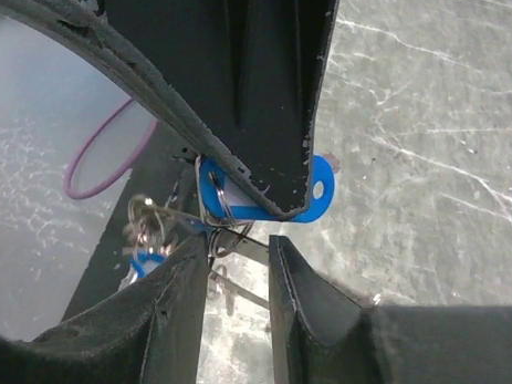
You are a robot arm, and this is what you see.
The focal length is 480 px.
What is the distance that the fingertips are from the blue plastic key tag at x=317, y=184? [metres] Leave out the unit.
0.032
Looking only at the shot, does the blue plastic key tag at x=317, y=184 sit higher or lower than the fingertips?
higher
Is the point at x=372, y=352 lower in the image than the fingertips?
yes
